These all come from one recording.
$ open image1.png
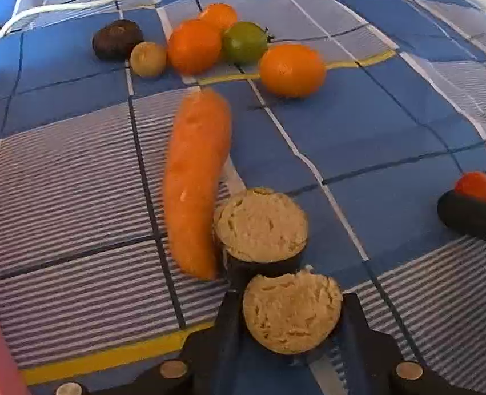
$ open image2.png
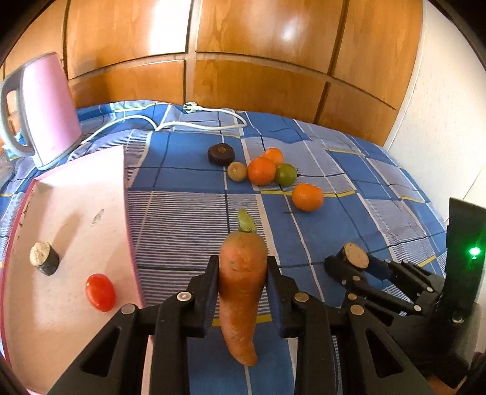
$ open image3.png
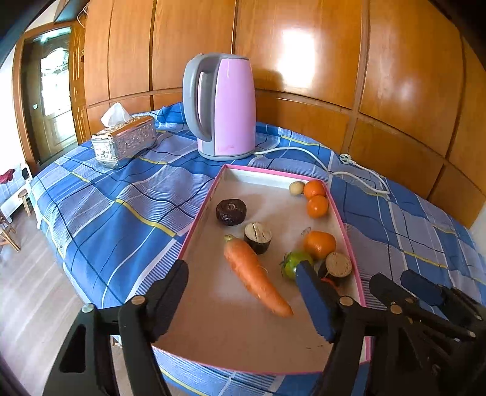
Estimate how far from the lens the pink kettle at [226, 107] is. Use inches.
13.3in
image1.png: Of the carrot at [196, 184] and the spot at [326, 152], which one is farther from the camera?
the spot at [326, 152]
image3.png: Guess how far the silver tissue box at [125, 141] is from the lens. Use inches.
15.1in
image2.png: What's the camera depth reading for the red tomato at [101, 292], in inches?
4.0in
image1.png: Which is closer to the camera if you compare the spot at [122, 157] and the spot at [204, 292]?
the spot at [204, 292]
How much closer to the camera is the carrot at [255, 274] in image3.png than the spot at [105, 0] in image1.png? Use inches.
3.9in
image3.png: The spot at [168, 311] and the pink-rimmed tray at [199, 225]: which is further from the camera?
the pink-rimmed tray at [199, 225]
